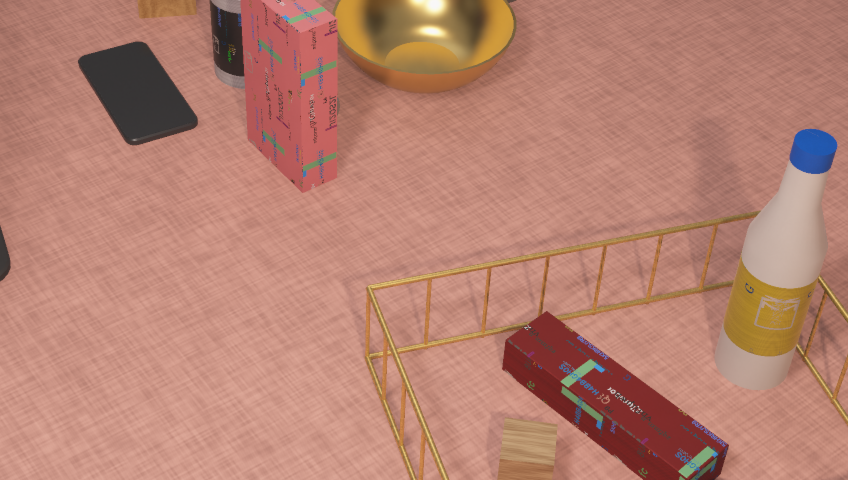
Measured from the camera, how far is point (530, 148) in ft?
4.46

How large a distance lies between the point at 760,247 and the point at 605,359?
149mm

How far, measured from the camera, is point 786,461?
43.12 inches

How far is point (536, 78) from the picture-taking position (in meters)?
1.44

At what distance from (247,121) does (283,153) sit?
0.06 meters

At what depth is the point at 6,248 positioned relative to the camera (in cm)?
121.8

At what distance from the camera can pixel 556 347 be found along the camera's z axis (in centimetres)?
112.2

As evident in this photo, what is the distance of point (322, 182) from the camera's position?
4.285 ft

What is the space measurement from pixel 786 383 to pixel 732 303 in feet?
0.30

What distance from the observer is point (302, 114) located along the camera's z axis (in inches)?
48.71

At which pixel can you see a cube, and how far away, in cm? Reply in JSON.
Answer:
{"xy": [527, 450], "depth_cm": 104.2}

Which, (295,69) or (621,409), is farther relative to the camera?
(295,69)

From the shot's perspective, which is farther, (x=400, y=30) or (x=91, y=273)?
(x=400, y=30)

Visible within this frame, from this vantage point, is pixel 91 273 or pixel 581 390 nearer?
pixel 581 390

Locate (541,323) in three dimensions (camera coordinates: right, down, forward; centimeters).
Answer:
(9.3, 6.6, 114.0)

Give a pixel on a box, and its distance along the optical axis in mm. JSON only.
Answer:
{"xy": [292, 87], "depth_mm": 1229}

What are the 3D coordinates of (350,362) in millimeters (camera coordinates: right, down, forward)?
(-59, 98, 1151)

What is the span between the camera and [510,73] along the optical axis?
1.45 meters

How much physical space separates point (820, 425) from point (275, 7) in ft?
1.83
